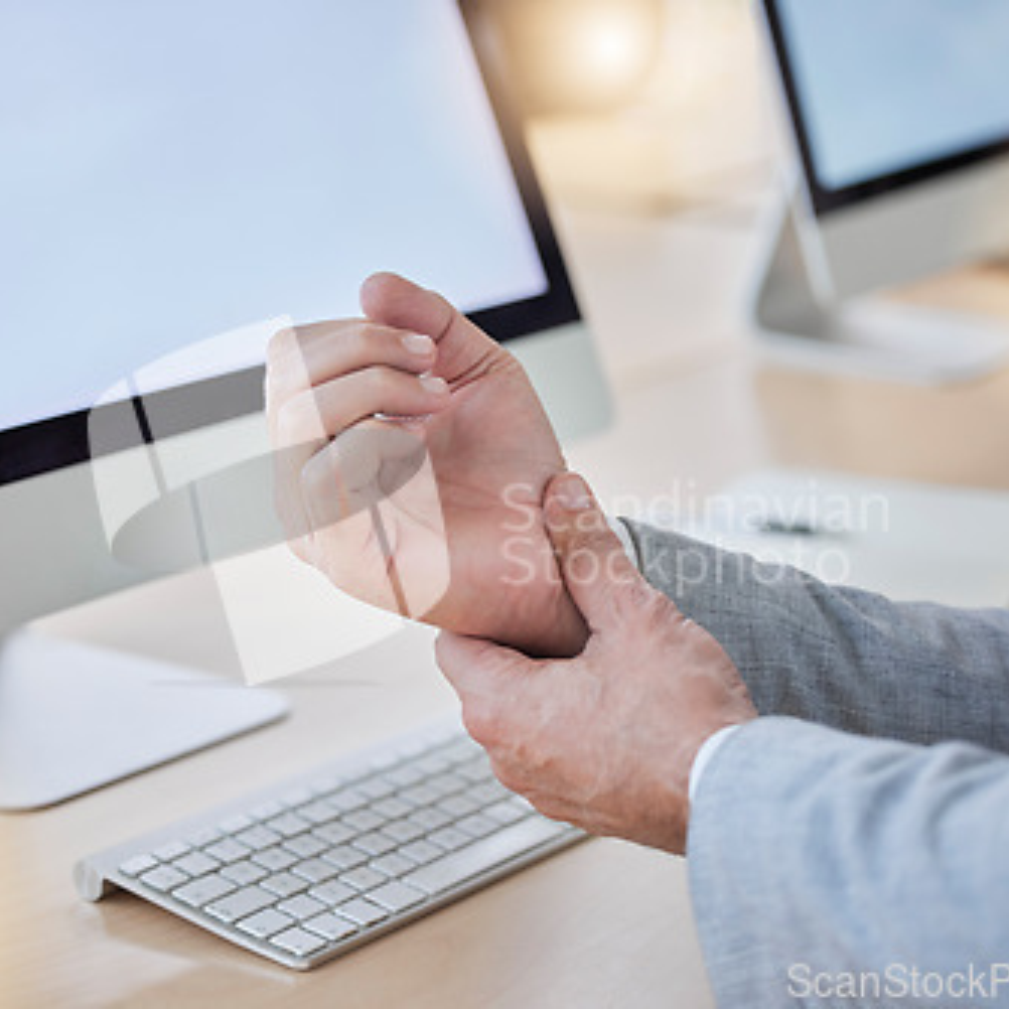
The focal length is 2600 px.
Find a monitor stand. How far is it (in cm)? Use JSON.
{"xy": [37, 717], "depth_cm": 126.5}
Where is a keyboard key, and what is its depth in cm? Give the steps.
Location: (481, 856)
Endpoints: (409, 883), (557, 826)
Size in the image = √((557 − 409)² + (883 − 826)²) = 159 px
Real size ≈ 6.8 cm
Depth = focal length × real size / size in the image = 2600 × 6.8 / 159 = 111.2 cm
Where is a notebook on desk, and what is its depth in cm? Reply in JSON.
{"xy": [892, 533], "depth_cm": 141.3}
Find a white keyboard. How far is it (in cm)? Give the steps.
Location: (336, 847)
Endpoints: (83, 895), (584, 835)
Size in the image = √((584 − 83)² + (895 − 835)²) = 505 px
Real size ≈ 21.9 cm
Depth = focal length × real size / size in the image = 2600 × 21.9 / 505 = 112.8 cm
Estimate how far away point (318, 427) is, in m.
1.11
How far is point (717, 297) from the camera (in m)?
1.87
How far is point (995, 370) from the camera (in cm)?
170.6
